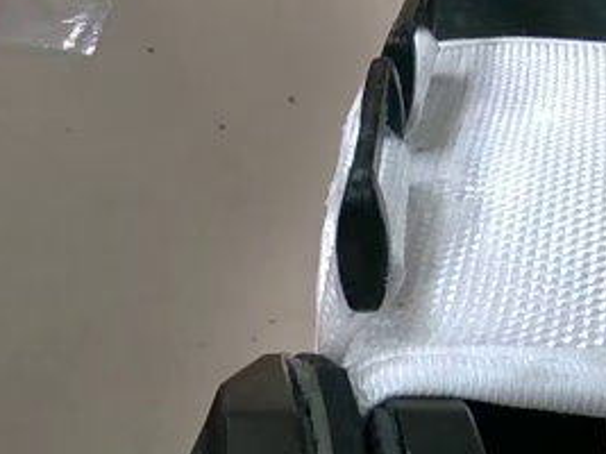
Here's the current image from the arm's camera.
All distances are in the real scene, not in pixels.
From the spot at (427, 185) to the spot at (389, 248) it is 0.018 metres.
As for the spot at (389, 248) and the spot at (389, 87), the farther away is the spot at (389, 87).
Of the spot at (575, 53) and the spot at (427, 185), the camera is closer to the spot at (427, 185).
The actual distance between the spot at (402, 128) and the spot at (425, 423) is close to 0.049 metres.
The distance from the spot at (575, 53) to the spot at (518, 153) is 0.028 metres.
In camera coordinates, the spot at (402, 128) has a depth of 0.112 metres.
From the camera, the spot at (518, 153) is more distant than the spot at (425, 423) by 0.040 metres.
